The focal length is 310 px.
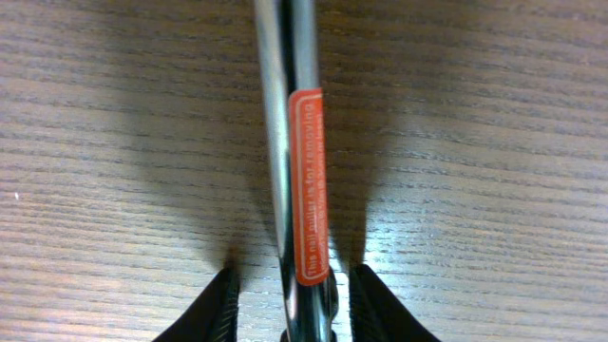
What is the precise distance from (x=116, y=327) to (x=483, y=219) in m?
0.130

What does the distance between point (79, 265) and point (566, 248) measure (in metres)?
0.155

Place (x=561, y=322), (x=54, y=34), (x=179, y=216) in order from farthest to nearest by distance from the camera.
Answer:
(x=561, y=322)
(x=179, y=216)
(x=54, y=34)

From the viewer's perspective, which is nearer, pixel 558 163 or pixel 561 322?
pixel 558 163

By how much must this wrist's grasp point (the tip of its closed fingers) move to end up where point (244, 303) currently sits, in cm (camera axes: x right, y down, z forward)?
(-2.0, 1.2, 1.0)

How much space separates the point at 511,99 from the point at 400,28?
33 mm

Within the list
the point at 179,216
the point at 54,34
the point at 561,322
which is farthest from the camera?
the point at 561,322

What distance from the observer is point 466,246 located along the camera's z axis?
9.6cm

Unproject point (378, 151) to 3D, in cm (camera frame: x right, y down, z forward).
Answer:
(1.9, -0.5, 8.0)

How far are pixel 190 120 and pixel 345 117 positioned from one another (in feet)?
0.124

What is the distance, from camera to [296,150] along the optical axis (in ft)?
0.174

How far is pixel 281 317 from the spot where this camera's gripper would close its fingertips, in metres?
0.024

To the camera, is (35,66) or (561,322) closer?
(35,66)

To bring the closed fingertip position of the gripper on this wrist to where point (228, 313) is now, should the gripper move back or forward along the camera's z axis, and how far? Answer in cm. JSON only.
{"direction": "back", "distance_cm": 1.8}

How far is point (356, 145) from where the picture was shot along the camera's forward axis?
0.079 metres

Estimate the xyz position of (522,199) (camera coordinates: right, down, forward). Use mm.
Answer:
(62, 8, 88)

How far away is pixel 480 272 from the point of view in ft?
0.331

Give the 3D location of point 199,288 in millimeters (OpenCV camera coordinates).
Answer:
(-35, 39, 102)

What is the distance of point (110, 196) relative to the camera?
0.085 metres

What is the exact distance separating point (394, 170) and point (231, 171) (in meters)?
0.044

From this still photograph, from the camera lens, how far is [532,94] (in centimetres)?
7.4

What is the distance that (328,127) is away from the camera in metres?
0.077

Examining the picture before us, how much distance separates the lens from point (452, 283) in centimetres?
10.3

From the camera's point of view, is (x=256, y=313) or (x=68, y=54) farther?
(x=256, y=313)

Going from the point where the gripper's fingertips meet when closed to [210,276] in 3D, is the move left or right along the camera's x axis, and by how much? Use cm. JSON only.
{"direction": "left", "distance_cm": 3.0}

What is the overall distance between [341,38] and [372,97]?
1.5 cm

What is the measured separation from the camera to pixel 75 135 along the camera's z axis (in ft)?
0.251
